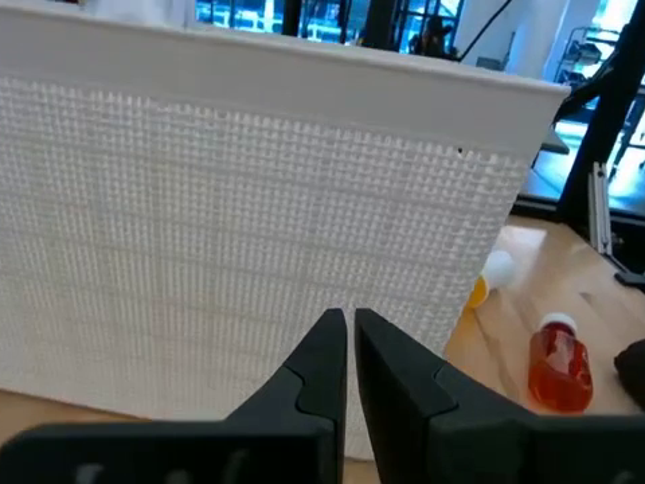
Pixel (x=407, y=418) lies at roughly 67 mm from the camera.
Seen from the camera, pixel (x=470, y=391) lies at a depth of 66 mm.
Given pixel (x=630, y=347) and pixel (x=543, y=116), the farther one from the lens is pixel (x=630, y=347).
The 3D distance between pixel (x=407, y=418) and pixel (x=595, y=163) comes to 759 mm.
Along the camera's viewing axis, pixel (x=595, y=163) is 688 mm out.
